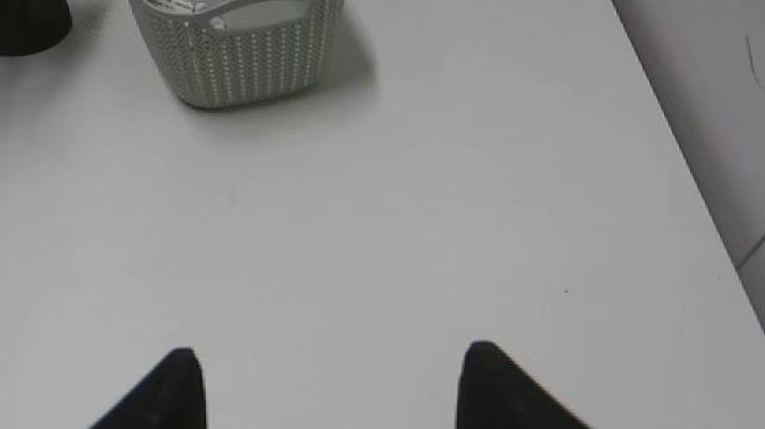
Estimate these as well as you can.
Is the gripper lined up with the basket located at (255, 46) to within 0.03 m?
No.
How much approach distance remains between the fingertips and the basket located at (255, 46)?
37 cm.
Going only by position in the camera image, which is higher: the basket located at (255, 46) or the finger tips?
The basket located at (255, 46).
